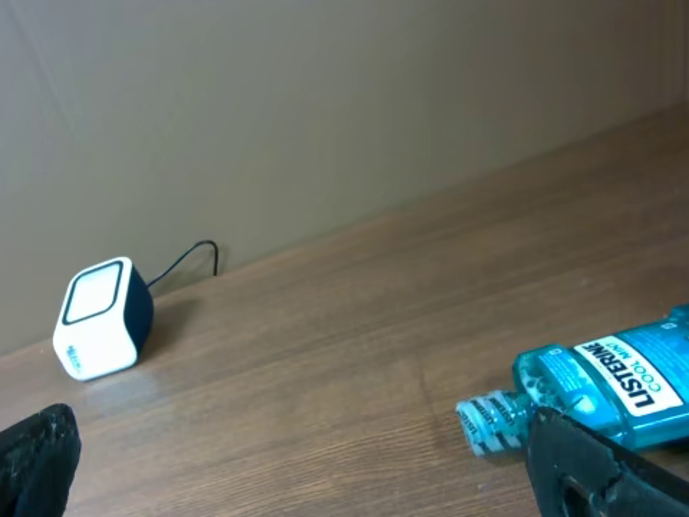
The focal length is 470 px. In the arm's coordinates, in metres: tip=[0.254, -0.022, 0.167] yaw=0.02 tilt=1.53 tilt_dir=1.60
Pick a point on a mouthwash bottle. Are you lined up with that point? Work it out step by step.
Mouthwash bottle: at (675, 371)
Going straight down, the gripper lands: below the image
Error right in the image ~ 0.149 m
Error up in the image ~ 0.115 m
Image right, in the arm's axes = (cos(yaw), sin(yaw)) = (cos(0.02), sin(0.02)) = (1.000, 0.020)
Image up, in the arm's axes = (-sin(yaw), cos(yaw)) = (-0.020, 1.000)
Move = error right * image right + error up * image up = 0.149 * (1.000, 0.020) + 0.115 * (-0.020, 1.000) = (0.147, 0.118) m
New position = tip + move = (0.254, -0.022) + (0.147, 0.118) = (0.401, 0.096) m
Length of the move = sqrt(0.147**2 + 0.118**2) = 0.189 m
Lined up (within 0.02 m)? 0.189 >= 0.02, so no
